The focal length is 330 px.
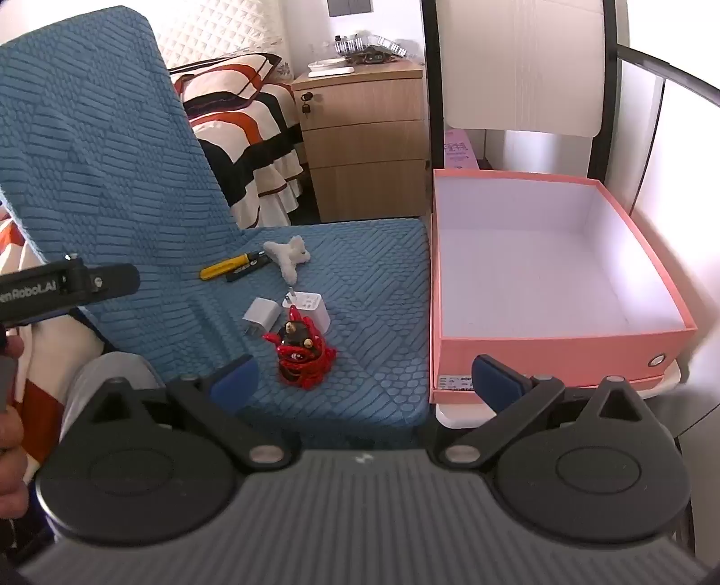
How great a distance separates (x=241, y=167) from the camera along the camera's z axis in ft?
2.439

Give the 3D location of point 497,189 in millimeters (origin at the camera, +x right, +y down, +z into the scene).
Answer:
(214, -151, 512)

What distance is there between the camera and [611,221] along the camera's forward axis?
42.8 centimetres

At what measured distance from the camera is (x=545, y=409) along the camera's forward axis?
0.227 feet

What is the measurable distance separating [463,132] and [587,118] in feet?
3.144

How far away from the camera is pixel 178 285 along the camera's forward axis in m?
0.494

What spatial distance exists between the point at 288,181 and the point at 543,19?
36.23 inches

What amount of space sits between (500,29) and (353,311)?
19.25 inches

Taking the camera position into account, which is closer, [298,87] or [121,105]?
[121,105]

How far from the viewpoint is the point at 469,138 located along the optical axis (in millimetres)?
1420

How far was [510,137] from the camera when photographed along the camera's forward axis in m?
1.110

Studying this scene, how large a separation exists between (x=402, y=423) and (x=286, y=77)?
1.317 metres

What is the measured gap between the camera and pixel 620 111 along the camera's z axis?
0.403 metres

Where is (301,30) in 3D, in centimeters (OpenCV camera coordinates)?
(-27.5, -103.5, 108.2)

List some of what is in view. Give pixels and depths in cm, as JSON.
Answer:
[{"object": "black stick", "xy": [247, 269], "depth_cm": 56.4}, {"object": "blue-covered chair seat", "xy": [374, 269], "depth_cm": 52.6}, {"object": "wooden drawer cabinet", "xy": [365, 131], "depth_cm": 101.6}, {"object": "empty pink box", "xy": [553, 346], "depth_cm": 26.0}, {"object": "striped bed", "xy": [242, 116], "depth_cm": 80.0}]

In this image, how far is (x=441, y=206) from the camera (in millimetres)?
546

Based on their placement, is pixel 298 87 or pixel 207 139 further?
pixel 298 87

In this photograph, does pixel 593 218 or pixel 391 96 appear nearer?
pixel 593 218
